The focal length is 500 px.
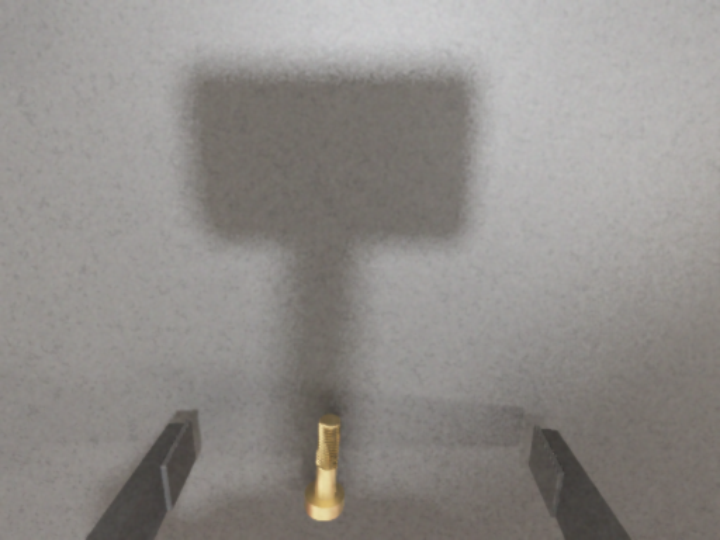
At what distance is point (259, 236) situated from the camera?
104 mm

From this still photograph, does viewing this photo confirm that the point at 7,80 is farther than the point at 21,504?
No

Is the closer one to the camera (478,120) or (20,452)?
(478,120)

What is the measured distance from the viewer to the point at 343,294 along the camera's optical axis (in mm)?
108

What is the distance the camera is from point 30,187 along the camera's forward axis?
0.330 feet

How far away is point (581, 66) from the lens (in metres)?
0.09

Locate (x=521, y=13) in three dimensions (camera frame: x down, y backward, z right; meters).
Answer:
(-0.046, -0.090, 0.029)

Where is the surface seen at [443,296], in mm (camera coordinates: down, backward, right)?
(6, -108, 18)

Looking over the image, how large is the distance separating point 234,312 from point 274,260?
15 millimetres

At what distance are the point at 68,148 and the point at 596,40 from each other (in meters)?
0.10

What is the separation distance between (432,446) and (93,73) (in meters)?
0.11

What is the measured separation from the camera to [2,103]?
0.10 meters

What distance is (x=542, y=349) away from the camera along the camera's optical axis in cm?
11.2

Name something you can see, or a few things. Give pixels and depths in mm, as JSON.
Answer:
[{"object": "bolt", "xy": [325, 488], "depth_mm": 116}]

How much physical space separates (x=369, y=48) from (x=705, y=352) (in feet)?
0.32

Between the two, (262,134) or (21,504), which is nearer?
(262,134)

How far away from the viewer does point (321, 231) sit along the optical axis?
0.10 meters

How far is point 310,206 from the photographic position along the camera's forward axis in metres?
0.10
